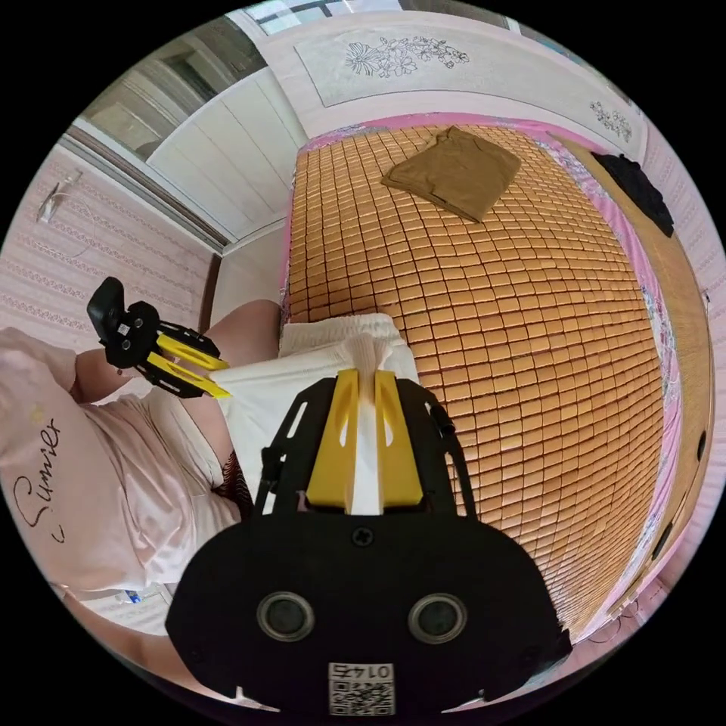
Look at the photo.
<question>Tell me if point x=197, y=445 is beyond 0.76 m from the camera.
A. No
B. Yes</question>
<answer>A. No</answer>
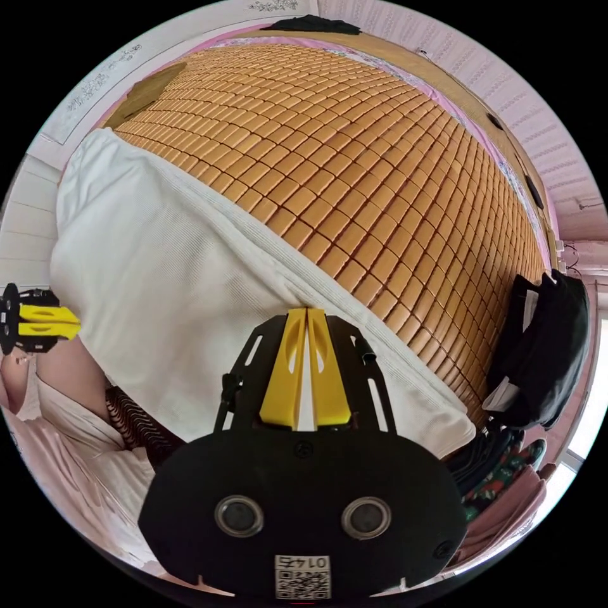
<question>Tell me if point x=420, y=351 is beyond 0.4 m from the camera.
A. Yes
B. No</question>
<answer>B. No</answer>
